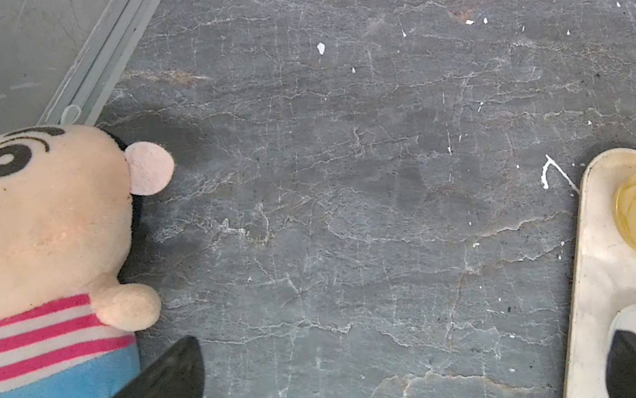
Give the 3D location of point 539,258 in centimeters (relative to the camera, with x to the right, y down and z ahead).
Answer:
(15.6, 4.0, 27.8)

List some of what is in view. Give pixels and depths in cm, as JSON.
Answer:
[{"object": "worktop", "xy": [394, 60], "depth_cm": 32.8}]

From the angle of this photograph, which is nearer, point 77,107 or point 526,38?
point 526,38

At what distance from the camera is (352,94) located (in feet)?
1.078

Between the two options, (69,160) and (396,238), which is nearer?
(69,160)

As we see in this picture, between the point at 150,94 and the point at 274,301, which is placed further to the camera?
the point at 150,94

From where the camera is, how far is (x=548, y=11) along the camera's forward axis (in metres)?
0.314

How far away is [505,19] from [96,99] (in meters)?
0.340

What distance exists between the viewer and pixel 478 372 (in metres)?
0.273

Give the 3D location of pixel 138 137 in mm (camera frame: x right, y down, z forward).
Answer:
(-131, -47, 351)

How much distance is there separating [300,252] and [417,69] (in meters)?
0.160

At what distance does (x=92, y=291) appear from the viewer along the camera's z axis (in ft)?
0.893

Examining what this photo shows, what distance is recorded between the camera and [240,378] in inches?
11.82

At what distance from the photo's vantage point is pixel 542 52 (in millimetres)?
307

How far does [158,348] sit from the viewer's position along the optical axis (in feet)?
1.031

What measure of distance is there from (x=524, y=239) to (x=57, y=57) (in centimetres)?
42.3

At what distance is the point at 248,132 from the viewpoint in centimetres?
33.7

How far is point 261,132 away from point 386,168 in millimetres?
99
